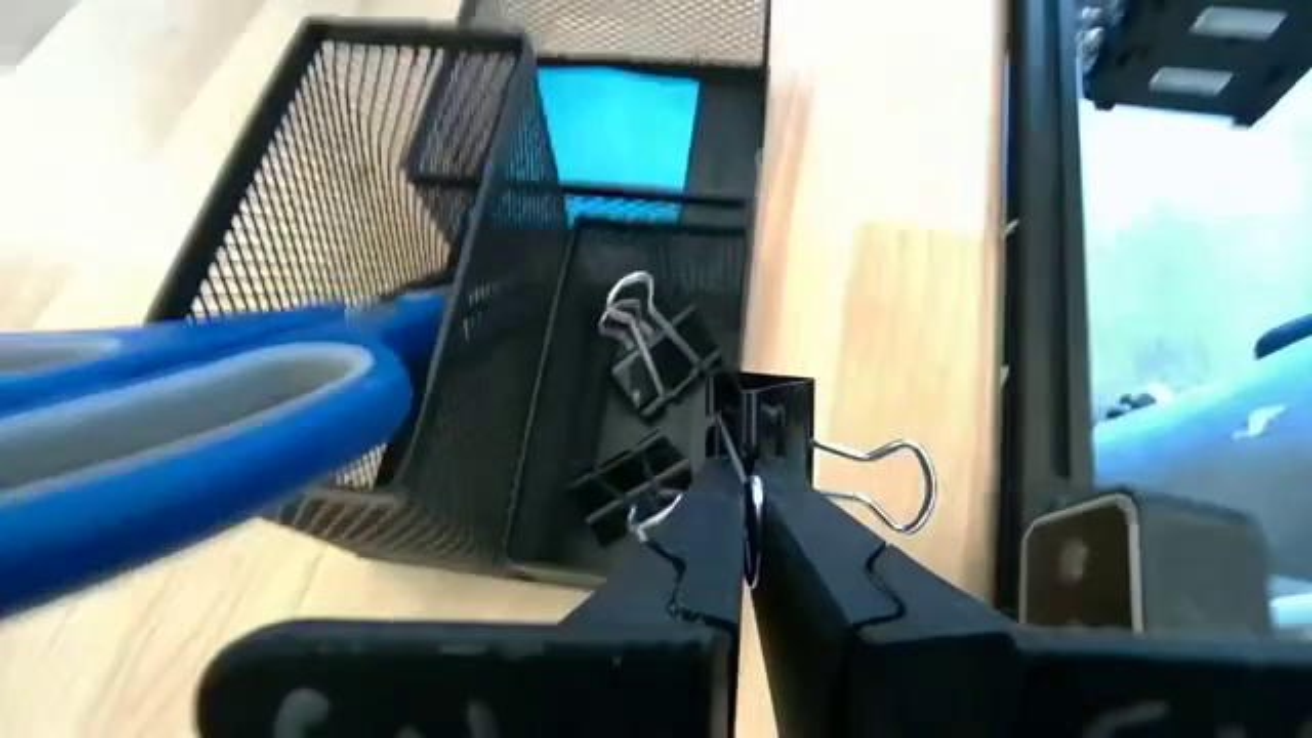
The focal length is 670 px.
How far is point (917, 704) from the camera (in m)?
0.041
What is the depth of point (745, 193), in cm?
25.0
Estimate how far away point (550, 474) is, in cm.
19.7
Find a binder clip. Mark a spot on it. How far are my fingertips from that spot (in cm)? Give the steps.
Where the fingertips would meet: at (723, 491), depth ≈ 11.0 cm
Binder clip: at (671, 351), depth ≈ 21.4 cm
Ahead = object depth - fingertip depth = 21.4 - 11.0 = 10.4 cm
Right of the fingertips ≈ -0.7 cm
Down from the fingertips ≈ -2.7 cm
Straight-line distance = √(ahead² + right² + down²) = √(10.4² + (-0.7)² + (-2.7)²) = 10.8 cm
